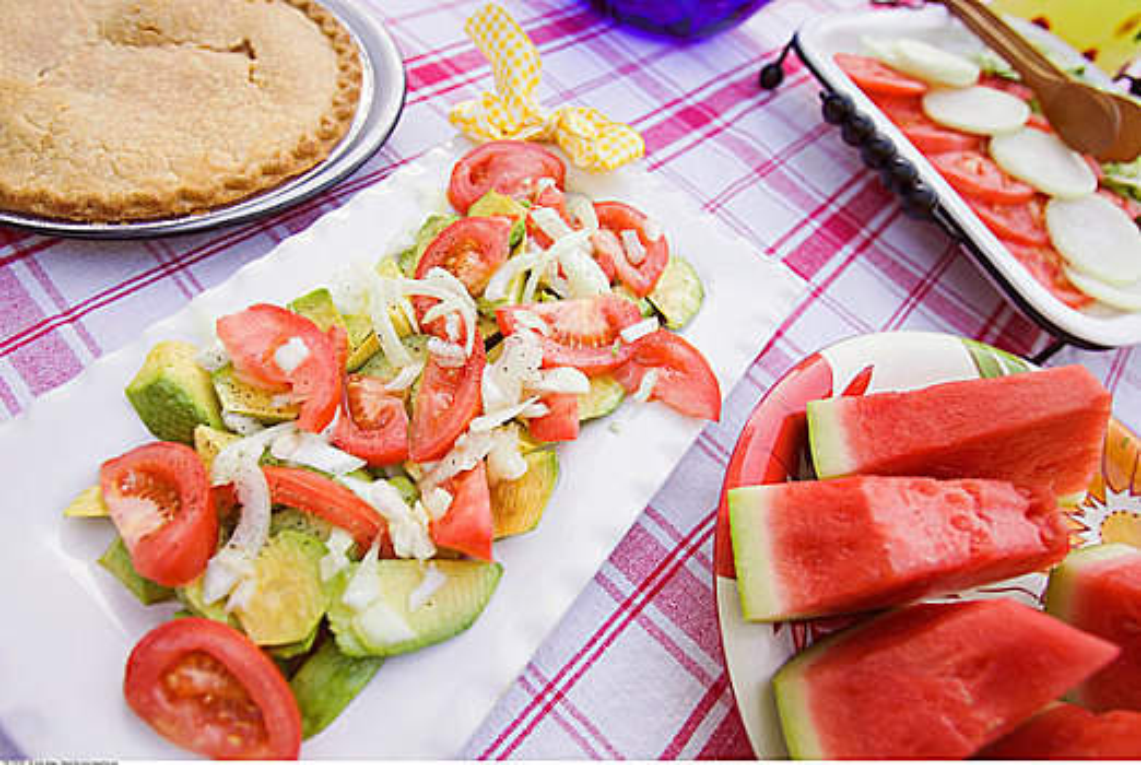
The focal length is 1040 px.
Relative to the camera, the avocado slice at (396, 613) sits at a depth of 39.6 cm.
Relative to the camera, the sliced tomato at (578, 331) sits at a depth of 49.7 cm.
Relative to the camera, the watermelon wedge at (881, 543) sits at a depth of 40.4 cm.
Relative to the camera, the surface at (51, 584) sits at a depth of 39.2 cm.
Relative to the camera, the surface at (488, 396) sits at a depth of 45.4 cm.
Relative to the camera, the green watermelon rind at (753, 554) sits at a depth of 42.1 cm.
